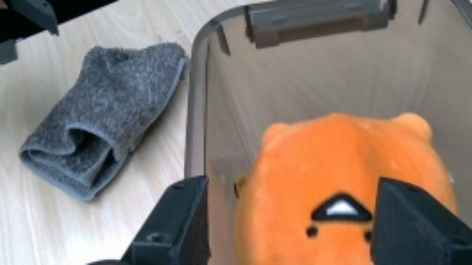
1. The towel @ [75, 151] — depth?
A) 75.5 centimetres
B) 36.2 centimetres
B
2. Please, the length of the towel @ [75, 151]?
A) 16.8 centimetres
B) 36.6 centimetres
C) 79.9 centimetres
A
